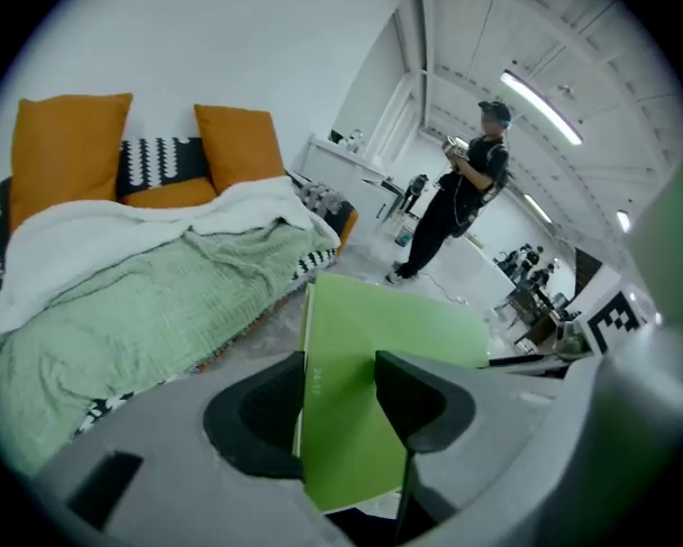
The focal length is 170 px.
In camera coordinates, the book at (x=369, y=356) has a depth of 0.1 meters.
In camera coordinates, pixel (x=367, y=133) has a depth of 2.1 meters.
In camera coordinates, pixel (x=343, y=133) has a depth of 1.6 meters.
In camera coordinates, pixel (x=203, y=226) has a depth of 0.4 meters.
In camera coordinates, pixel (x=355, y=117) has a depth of 1.6 meters.
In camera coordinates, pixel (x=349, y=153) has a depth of 1.1 meters.
